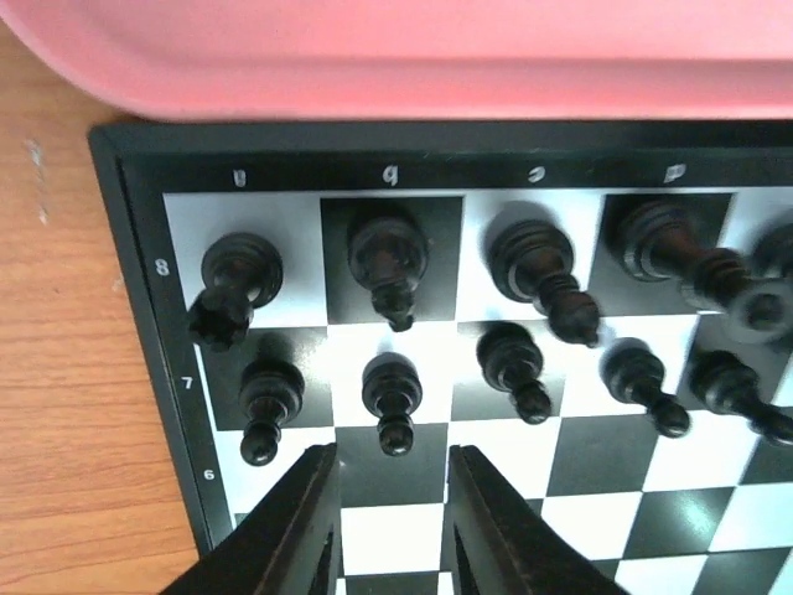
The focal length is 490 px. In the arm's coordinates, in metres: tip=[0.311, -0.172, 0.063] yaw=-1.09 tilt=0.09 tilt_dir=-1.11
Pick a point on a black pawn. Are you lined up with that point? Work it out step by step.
Black pawn: pixel (392, 397)
Spot straight below the gripper: (388, 418)
Gap right in the picture ≈ 0.001 m
Gap up in the picture ≈ 0.000 m
Picture right, in the arm's axes = (cos(yaw), sin(yaw)) = (cos(-1.09), sin(-1.09)) = (0.462, -0.887)
Picture up, in the arm's axes = (-sin(yaw), cos(yaw)) = (0.887, 0.462)
Move = gap right × picture right + gap up × picture up = 0.001 × (0.462, -0.887) + 0.000 × (0.887, 0.462) = (0.000, -0.001) m
Goal = tip + move = (0.311, -0.172) + (0.000, -0.001) = (0.311, -0.173) m
Length of the move = √(0.000² + (-0.001)²) = 0.001 m
Lined up (within 0.02 m)? 0.001 < 0.02, so yes
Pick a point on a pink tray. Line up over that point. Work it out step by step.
Pink tray: pixel (434, 50)
Spot straight below the gripper: (388, 418)
Gap right in the picture ≈ 0.012 m
Gap up in the picture ≈ 0.076 m
Picture right, in the arm's axes = (cos(yaw), sin(yaw)) = (cos(-1.09), sin(-1.09)) = (0.462, -0.887)
Picture up, in the arm's axes = (-sin(yaw), cos(yaw)) = (0.887, 0.462)
Move = gap right × picture right + gap up × picture up = 0.012 × (0.462, -0.887) + 0.076 × (0.887, 0.462) = (0.073, 0.024) m
Goal = tip + move = (0.311, -0.172) + (0.073, 0.024) = (0.384, -0.148) m
Length of the move = √(0.073² + 0.024²) = 0.077 m
Lined up before the move (within 0.02 m)? 0.077 ≥ 0.02, so no
